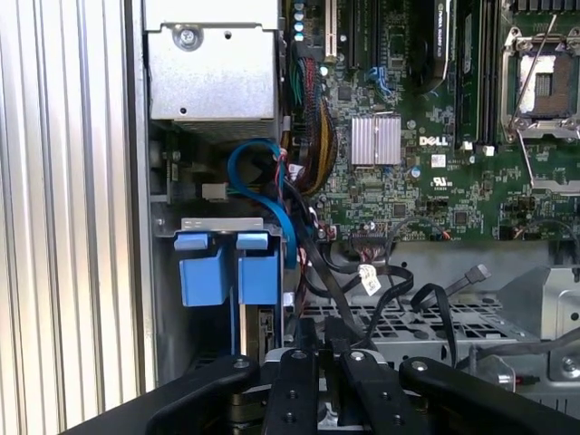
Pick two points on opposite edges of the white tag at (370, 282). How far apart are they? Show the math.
Actual size ≈ 2.1 cm
Edge pixels: (365, 265), (374, 293)
Apparent size = sqrt((374 - 365)^2 + (293 - 265)^2) = 29 px
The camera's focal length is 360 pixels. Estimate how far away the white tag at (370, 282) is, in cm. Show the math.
Depth = focal length * actual size / apparent size = 360 * 2.1 / 29 = 26.1 cm
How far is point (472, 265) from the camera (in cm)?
34.6
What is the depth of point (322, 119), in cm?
24.0
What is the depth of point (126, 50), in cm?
34.1
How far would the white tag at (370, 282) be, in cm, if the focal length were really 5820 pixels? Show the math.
Depth = focal length * actual size / apparent size = 5820 * 2.1 / 29 = 421.4 cm
